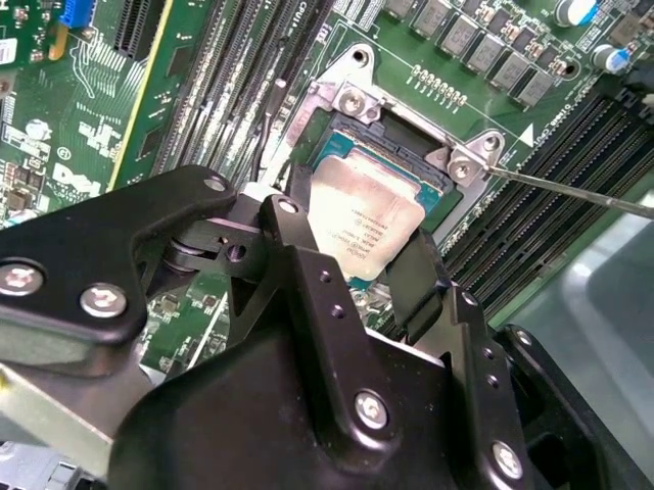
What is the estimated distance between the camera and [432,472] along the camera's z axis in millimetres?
68

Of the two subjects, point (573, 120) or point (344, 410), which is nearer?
point (344, 410)

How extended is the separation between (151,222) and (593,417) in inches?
4.42

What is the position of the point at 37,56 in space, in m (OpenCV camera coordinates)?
(-0.088, -0.057, 0.122)

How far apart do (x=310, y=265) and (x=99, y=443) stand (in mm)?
49

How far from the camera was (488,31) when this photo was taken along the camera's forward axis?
12.8 cm

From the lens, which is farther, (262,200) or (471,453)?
(262,200)

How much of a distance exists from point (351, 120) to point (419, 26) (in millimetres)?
37

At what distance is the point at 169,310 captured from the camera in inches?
7.87

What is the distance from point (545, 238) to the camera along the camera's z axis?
0.537 ft

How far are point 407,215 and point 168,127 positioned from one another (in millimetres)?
93

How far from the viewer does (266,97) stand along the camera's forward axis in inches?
5.61

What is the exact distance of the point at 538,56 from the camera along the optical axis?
0.430ft

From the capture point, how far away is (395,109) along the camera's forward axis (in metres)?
0.137

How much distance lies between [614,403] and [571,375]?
0.061ft

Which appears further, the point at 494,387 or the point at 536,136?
the point at 536,136

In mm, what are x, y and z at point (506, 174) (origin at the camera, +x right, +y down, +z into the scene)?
(61, -23, 136)

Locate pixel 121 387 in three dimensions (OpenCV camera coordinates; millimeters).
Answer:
(-32, 23, 63)

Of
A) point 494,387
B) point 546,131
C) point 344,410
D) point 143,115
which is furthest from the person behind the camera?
point 546,131

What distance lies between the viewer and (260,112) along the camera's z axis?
0.145m

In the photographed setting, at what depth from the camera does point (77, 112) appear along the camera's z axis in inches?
5.92

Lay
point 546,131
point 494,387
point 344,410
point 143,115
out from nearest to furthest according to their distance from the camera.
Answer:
point 344,410
point 494,387
point 143,115
point 546,131

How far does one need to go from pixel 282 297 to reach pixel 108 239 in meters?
0.037
